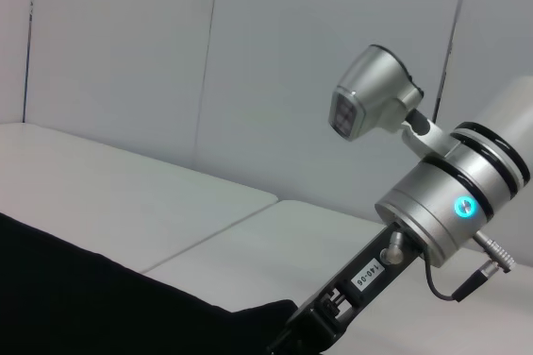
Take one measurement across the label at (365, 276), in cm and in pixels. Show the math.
Real size ≈ 2.3 cm
Endpoints: (356, 286), (378, 263)
Size in pixels = √((378 − 356)² + (286 − 263)²) = 32 px
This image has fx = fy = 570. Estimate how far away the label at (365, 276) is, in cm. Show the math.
Depth = focal length × real size / size in pixels = 570 × 2.3 / 32 = 41.0 cm
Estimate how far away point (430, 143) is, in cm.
43.5
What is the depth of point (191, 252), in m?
0.661
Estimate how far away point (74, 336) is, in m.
0.460
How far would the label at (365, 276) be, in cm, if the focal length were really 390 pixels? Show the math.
Depth = focal length × real size / size in pixels = 390 × 2.3 / 32 = 28.0 cm
